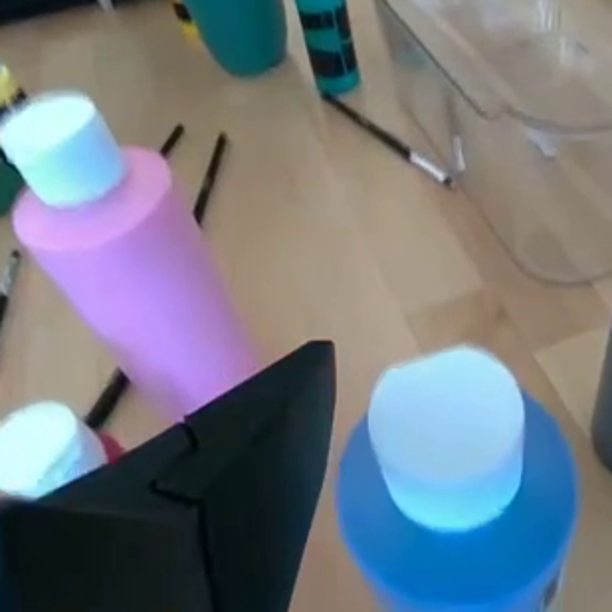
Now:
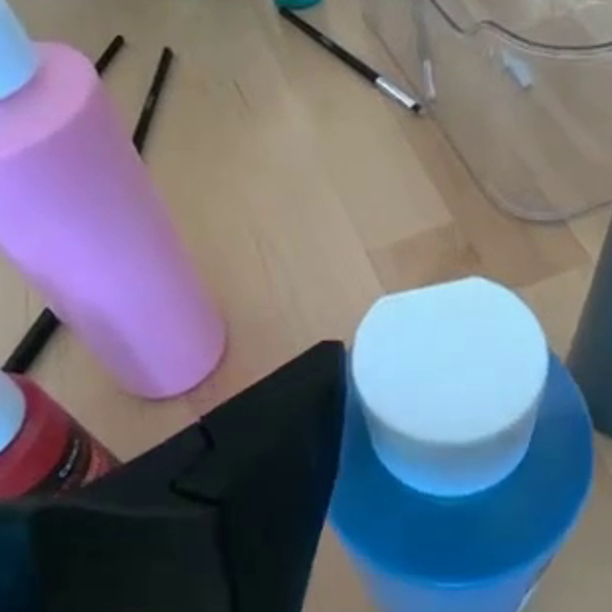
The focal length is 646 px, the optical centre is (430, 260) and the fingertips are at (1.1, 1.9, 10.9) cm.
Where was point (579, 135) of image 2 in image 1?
[602, 202]
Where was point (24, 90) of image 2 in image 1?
[115, 190]
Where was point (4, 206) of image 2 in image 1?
[95, 286]
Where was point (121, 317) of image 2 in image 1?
[183, 376]
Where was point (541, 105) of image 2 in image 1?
[564, 176]
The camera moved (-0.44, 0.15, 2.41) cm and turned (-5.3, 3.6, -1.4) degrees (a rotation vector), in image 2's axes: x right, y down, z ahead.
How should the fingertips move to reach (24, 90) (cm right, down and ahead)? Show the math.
In image 1: (115, 190)
Lens distortion: small
Without the rotation = (115, 190) rotated by (5.3, -3.6, 1.4) degrees = (60, 117)
Shift in x = 60 - 24 = 36 px
Pixels from centre = 60 - 430 = -370 px
Depth = (focal length * move right - pixels from centre * move ahead) / shift = (646 * (-0.44) - (-370) * 2.41) / 36 = (-284.24 - (-891.7)) / 36 = 607.46 / 36 = 16.9 cm
Right of the camera = (x - centre x) * depth / focal length = (24 - 430) * 16.9 / 646 = -10.6 cm
Down from the camera = (y - centre y) * depth / focal length = (90 - 260) * 16.9 / 646 = -4.4 cm
Offset = (right, down, depth) - fingertips = (-10.6, -4.4, 16.9) - (1.1, 1.9, 10.9) = (-11.7, -6.3, 6.0) cm
Between the fingers? no
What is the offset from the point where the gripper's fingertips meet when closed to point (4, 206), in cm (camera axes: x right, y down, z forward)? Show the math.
In image 1: (95, 286)
Lens distortion: small
Without the rotation = (95, 286) rotated by (5.3, -3.6, 1.4) degrees = (41, 217)
Shift in x = 41 - 4 = 37 px
Pixels from centre = 41 - 430 = -389 px
Depth = (focal length * move right - pixels from centre * move ahead) / shift = (646 * (-0.44) - (-389) * 2.41) / 37 = (-284.24 - (-937.49)) / 37 = 653.25 / 37 = 17.7 cm
Right of the camera = (x - centre x) * depth / focal length = (4 - 430) * 17.7 / 646 = -11.7 cm
Down from the camera = (y - centre y) * depth / focal length = (206 - 260) * 17.7 / 646 = -1.5 cm
Offset = (right, down, depth) - fingertips = (-11.7, -1.5, 17.7) - (1.1, 1.9, 10.9) = (-12.8, -3.4, 6.8) cm
Between the fingers? no
